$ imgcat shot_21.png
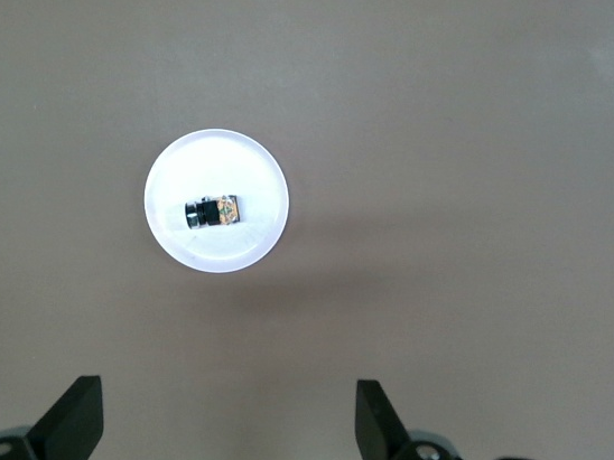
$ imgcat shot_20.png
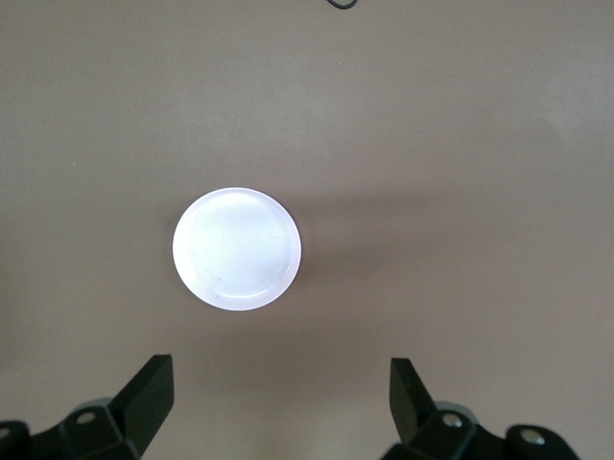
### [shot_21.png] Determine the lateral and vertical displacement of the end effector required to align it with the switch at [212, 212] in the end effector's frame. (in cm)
4.9 cm left and 4.0 cm up, roughly.

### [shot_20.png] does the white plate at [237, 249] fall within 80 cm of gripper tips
yes

